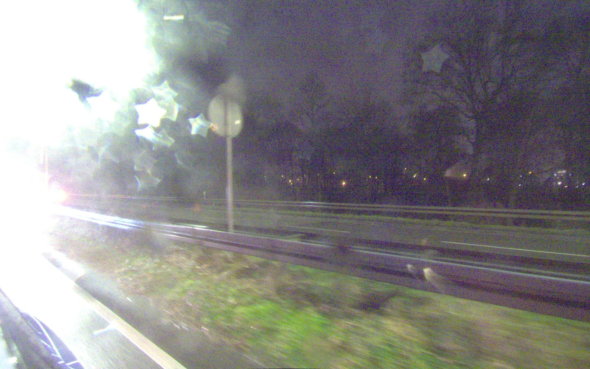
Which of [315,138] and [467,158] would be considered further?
[315,138]

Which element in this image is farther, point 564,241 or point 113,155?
point 113,155

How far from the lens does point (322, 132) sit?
63593 millimetres

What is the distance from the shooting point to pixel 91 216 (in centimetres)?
944

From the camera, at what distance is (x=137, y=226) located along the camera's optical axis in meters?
7.14

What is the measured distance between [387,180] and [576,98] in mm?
15453

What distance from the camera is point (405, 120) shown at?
26136 millimetres

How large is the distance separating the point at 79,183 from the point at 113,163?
23316 millimetres

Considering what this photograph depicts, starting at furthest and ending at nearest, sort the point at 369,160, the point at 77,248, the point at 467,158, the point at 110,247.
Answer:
the point at 369,160 → the point at 467,158 → the point at 110,247 → the point at 77,248

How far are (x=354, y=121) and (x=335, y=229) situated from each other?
23.7 m

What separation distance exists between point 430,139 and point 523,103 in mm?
9184

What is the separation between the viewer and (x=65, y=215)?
11.5 metres

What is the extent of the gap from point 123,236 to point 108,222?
2.95ft

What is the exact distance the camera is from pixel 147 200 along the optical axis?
120ft

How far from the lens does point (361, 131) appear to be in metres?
35.2

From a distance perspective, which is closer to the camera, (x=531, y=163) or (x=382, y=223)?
(x=382, y=223)

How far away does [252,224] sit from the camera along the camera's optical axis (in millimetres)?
12561

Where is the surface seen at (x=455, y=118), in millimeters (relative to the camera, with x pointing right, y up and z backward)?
(12650, 4848, -23519)

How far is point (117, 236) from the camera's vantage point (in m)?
7.96

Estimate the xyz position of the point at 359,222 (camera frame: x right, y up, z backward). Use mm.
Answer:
(3195, -1780, -14281)

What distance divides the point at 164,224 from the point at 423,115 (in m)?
25.1

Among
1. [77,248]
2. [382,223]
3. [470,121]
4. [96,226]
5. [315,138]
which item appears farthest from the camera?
[315,138]

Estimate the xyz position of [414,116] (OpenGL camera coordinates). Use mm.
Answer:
(10523, 5575, -26061)
